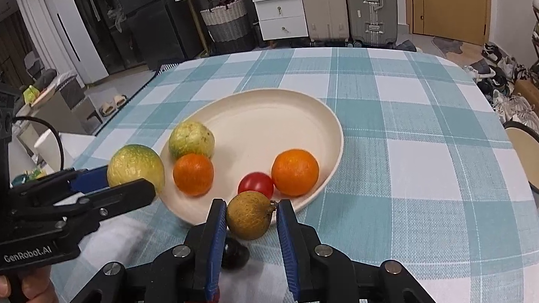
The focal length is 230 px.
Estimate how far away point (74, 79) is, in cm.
127.3
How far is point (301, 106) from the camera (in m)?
0.268
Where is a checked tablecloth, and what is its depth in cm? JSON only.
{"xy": [410, 191], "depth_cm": 16.9}
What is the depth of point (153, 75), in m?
2.005
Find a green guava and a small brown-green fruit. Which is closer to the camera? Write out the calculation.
Green guava: at (191, 139), depth ≈ 22.5 cm
Small brown-green fruit: at (250, 215), depth ≈ 11.0 cm
Compare the depths: 11.0 < 22.5
Closer to the camera: small brown-green fruit
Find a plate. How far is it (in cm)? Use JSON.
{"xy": [277, 116], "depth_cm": 27.8}
